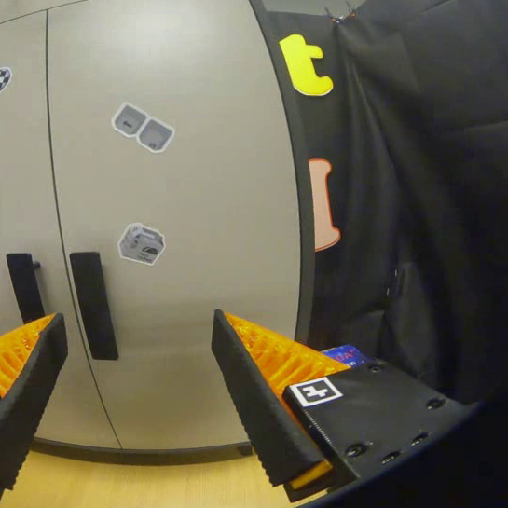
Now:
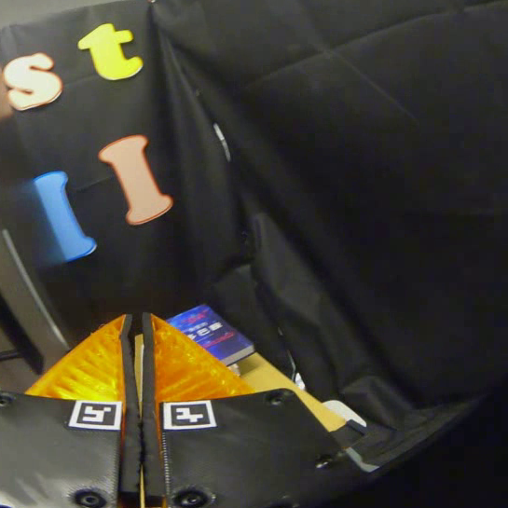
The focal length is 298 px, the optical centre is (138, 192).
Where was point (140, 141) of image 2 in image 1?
[325, 166]
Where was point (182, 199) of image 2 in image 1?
[344, 236]
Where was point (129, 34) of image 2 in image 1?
[319, 51]
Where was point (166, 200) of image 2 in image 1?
[335, 233]
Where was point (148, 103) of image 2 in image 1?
[334, 129]
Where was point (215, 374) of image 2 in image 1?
on the gripper
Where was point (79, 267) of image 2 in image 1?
hidden
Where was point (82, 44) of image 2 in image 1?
[282, 49]
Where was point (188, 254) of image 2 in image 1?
[334, 289]
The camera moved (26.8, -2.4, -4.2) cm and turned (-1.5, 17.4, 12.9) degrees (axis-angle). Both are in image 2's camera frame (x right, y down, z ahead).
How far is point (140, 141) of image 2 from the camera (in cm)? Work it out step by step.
Match in image 1: (325, 166)
Lens distortion: too large to triangulate
Estimated depth ≈ 94.6 cm
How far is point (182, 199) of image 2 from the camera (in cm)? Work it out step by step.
Match in image 1: (344, 236)
Lens distortion: too large to triangulate
Estimated depth ≈ 99.4 cm
